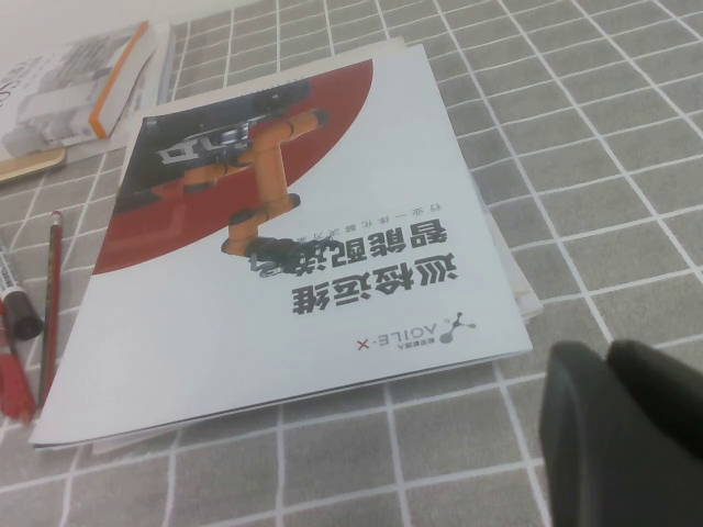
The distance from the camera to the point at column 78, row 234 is 0.457 m.
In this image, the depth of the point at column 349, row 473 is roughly 0.263 m.
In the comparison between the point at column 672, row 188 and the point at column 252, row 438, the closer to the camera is the point at column 252, row 438.
